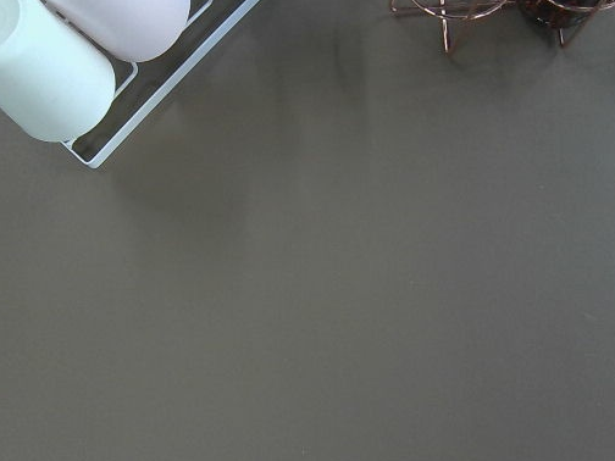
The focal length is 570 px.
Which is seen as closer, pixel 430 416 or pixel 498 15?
pixel 430 416

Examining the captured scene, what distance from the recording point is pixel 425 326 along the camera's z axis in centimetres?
42.8

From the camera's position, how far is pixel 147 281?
1.443 ft

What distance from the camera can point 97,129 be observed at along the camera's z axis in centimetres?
46.0

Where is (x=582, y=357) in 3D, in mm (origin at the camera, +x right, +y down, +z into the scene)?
(199, 93, 421)

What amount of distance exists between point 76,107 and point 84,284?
0.502 feet

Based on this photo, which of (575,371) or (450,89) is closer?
(575,371)

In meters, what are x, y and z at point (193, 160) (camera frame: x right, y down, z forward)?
(-0.092, -0.057, 0.454)

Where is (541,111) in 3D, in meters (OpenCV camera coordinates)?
(0.182, -0.093, 0.452)

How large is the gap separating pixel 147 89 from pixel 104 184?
87mm

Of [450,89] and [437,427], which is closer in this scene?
[437,427]

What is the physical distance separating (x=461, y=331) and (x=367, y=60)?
226mm

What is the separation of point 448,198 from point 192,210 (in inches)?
7.89

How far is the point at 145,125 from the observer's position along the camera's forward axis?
1.511ft

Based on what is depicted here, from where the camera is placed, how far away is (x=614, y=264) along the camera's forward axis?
1.416 feet

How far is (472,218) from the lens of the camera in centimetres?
44.0

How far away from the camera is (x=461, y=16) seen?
427 mm

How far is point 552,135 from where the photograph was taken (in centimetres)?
44.8

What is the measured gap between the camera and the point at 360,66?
46.2 cm

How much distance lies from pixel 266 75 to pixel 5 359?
1.005ft

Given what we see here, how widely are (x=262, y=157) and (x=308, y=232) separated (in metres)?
0.070
